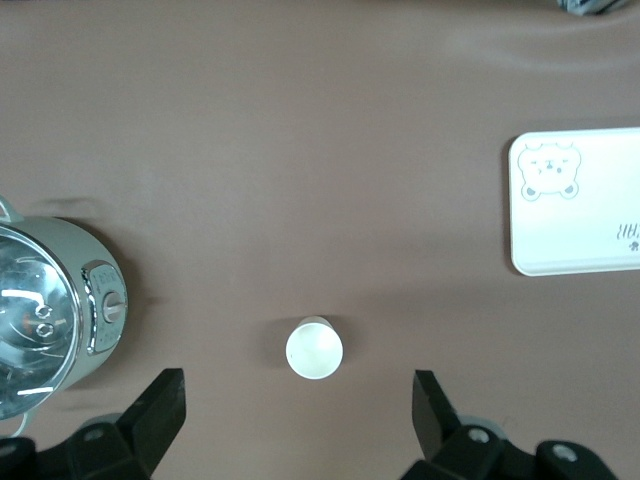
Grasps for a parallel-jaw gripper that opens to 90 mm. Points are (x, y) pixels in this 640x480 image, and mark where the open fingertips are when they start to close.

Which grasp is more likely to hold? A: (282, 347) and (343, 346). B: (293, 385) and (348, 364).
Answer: A

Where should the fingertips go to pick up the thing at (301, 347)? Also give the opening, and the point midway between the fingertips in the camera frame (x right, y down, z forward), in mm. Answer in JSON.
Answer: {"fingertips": [[281, 346], [345, 342]], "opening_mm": 90, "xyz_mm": [-14, 141, 543]}

